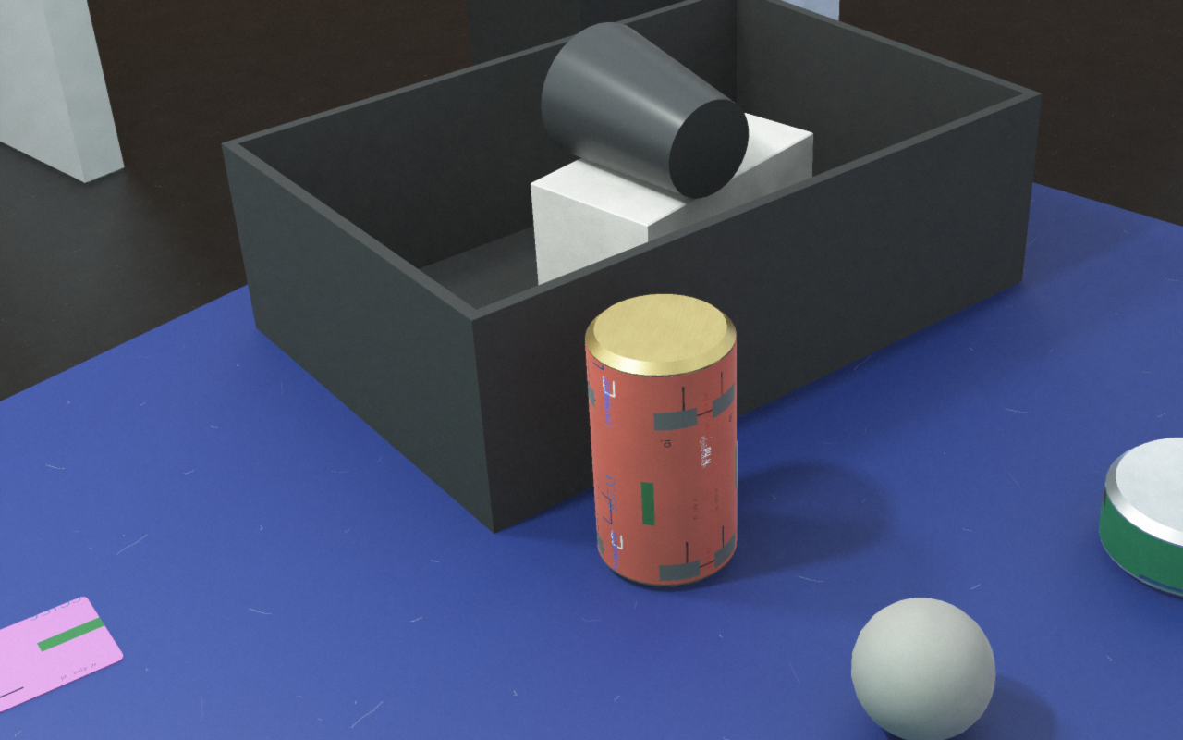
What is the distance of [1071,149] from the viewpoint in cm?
255.4

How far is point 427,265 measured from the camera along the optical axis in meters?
1.004

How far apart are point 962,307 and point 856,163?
5.82 inches

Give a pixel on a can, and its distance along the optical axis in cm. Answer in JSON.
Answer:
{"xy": [664, 437], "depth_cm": 68.4}

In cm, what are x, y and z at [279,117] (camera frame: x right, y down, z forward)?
(-55.4, -44.8, 282.9)

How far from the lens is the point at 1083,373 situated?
86.7 centimetres

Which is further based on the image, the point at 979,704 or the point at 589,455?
the point at 589,455

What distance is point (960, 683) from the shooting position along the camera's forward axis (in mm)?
611

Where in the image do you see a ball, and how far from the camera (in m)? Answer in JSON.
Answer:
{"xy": [923, 670], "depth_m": 0.611}

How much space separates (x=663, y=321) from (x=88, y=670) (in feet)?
0.974

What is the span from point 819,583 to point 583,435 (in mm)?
137

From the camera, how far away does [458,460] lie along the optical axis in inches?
30.56

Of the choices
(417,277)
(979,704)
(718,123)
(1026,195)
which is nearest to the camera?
(979,704)

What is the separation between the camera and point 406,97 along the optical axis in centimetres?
94.3

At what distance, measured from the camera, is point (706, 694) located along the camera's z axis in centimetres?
67.3

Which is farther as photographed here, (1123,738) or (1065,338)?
(1065,338)

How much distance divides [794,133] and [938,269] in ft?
0.410

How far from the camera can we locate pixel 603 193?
898 millimetres

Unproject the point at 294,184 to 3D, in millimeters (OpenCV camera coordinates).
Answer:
(-157, -98, 840)
